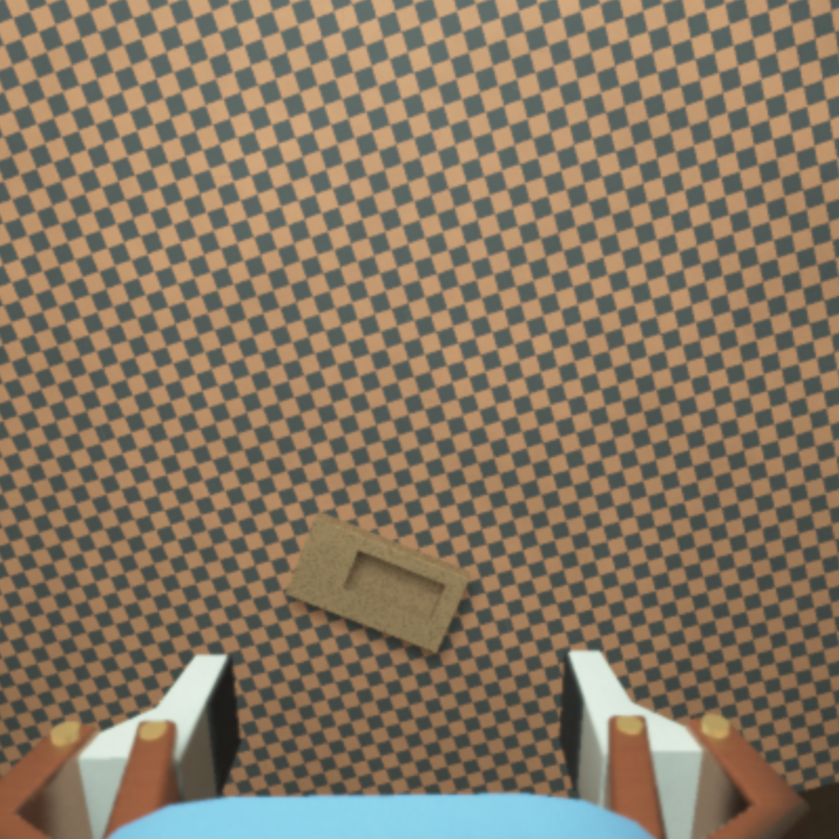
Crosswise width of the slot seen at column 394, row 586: 0.9 in
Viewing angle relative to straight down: 10 deg
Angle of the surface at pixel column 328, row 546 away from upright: 90 deg
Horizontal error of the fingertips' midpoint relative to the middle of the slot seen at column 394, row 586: 2.2 in
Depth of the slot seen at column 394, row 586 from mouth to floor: 0.4 in
